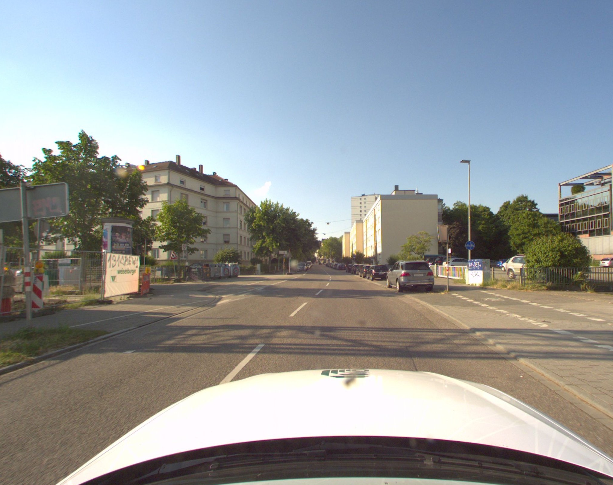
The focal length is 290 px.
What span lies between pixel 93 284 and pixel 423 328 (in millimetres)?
19962

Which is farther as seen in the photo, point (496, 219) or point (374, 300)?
point (496, 219)

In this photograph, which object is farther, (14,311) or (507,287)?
(507,287)

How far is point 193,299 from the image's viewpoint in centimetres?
1407

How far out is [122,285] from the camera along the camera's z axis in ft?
45.5

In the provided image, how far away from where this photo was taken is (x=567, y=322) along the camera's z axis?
654 centimetres

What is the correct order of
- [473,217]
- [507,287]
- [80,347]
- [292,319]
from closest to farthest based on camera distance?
[80,347] → [292,319] → [507,287] → [473,217]

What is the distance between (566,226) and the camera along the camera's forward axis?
173 ft

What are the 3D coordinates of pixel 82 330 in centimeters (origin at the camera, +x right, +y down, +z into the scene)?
(-503, 200, 723)

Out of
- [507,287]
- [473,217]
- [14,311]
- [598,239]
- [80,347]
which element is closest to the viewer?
[80,347]

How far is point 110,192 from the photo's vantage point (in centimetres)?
1882

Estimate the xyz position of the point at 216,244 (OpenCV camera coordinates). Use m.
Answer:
(-16.43, 0.49, 57.35)

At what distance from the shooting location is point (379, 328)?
21.7ft

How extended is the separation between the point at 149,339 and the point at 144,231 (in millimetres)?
32191

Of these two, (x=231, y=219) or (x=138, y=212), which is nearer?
(x=138, y=212)

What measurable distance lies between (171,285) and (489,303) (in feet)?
77.8

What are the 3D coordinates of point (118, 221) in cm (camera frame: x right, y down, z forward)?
(-1034, -111, 1788)

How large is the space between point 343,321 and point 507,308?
5.79 m

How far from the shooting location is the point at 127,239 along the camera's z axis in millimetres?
18270

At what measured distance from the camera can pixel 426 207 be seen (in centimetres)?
6078

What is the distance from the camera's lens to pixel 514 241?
52210 millimetres

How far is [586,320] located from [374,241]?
2657 inches

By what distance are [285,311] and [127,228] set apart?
1337 centimetres
